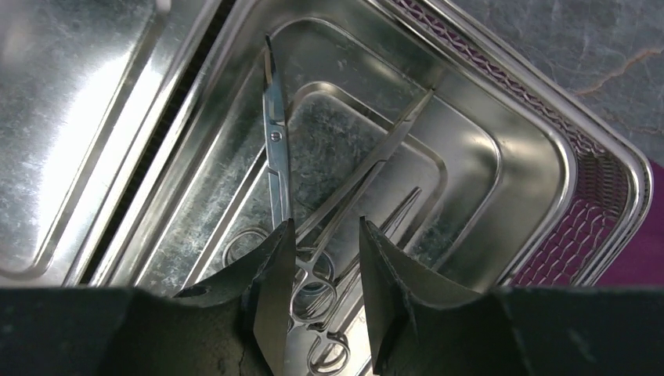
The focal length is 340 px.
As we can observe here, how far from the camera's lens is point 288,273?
121 mm

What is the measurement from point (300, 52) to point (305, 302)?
5.36 inches

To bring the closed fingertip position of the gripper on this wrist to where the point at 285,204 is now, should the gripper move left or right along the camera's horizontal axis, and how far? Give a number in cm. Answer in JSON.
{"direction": "left", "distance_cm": 2.2}

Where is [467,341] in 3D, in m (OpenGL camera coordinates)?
(0.017, -0.019, -0.042)

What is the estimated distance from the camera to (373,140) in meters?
0.179

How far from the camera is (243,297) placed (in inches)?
2.70

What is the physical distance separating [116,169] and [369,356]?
17.8 cm

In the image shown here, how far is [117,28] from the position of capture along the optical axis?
0.509ft

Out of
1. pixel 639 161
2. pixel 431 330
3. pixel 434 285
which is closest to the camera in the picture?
pixel 431 330

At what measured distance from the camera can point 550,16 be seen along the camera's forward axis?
0.583ft

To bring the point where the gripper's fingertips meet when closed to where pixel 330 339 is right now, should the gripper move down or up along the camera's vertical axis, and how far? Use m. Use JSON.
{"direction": "down", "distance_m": 0.074}

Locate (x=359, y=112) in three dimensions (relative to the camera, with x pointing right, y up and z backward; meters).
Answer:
(0.015, 0.040, -0.175)

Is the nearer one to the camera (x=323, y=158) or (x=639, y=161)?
(x=639, y=161)

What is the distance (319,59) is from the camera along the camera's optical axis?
0.552 ft

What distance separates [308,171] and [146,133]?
0.260ft

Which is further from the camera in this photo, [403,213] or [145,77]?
[403,213]

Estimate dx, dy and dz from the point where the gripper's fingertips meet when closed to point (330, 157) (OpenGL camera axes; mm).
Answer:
(2, 34, -30)

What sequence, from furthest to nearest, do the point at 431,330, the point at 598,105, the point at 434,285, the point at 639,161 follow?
the point at 598,105
the point at 639,161
the point at 434,285
the point at 431,330

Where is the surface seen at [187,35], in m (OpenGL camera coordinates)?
(-0.050, 0.054, -0.119)

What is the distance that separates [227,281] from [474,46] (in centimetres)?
11.3

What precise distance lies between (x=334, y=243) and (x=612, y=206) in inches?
4.97

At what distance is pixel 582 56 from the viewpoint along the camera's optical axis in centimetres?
18.4

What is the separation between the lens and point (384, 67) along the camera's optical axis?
171mm

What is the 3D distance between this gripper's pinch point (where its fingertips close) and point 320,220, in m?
0.037

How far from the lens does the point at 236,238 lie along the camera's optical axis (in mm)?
184

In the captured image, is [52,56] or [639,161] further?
[52,56]

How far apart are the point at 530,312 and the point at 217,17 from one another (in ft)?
0.417
